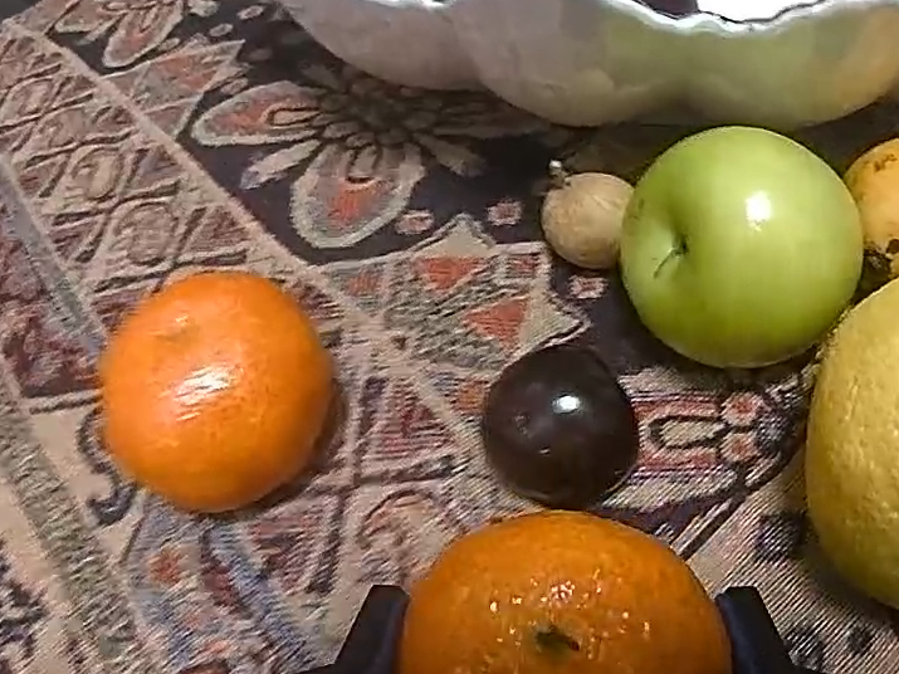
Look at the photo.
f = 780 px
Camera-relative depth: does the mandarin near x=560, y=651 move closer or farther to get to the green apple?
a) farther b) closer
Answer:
a) farther
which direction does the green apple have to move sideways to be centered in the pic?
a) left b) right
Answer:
a) left
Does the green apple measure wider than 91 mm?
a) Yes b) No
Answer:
b) No
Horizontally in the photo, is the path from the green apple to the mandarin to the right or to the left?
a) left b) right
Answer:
a) left
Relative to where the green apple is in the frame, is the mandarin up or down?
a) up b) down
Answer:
b) down
